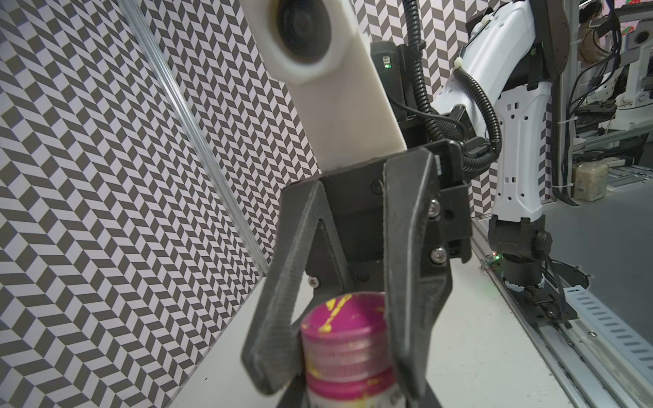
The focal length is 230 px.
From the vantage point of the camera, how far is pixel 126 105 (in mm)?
534

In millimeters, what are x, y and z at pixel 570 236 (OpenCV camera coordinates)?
(506, 33, 517)

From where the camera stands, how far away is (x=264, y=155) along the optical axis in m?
0.726

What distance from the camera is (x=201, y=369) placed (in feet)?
1.743

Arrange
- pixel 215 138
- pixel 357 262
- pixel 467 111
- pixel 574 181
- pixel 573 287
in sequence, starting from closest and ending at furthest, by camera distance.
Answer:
pixel 357 262, pixel 467 111, pixel 573 287, pixel 574 181, pixel 215 138

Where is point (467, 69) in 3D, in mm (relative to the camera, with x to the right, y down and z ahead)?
(131, -153, 248)

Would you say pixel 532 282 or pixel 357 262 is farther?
pixel 532 282

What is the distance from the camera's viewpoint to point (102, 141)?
1.561 feet

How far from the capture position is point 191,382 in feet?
1.666

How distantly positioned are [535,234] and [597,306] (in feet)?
0.470

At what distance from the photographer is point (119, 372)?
422 mm

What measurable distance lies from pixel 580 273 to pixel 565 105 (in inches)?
14.13

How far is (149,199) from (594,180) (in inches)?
42.49

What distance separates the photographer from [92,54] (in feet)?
1.611

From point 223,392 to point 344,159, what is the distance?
0.553m

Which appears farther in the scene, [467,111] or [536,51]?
[536,51]

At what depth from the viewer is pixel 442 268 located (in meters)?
0.104

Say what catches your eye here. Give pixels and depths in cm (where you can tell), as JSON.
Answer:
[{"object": "paint jar", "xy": [353, 388]}, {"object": "pink lid", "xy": [345, 332], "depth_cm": 6.4}]
